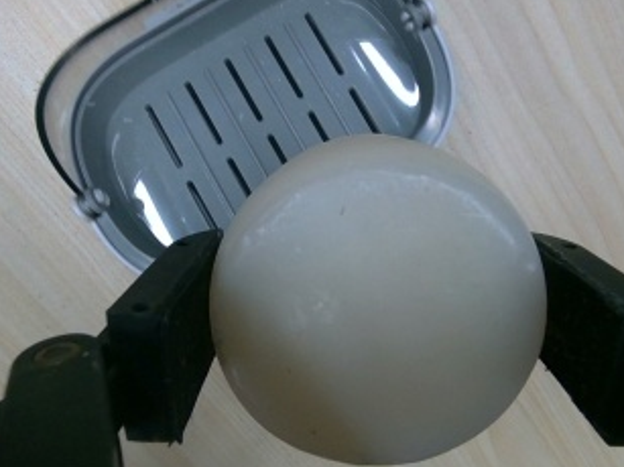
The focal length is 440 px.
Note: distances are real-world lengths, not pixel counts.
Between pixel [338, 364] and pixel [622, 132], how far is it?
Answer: 8.0 inches
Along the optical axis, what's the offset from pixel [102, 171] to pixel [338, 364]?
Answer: -2.7 inches
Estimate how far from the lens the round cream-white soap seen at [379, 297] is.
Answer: 3.0 inches
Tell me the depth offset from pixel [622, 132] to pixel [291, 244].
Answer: -5.1 inches
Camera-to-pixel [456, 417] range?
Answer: 3.2 inches
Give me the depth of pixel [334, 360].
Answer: 3.1 inches
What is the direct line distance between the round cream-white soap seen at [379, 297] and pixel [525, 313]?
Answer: 1.1 inches
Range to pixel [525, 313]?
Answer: 3.1 inches
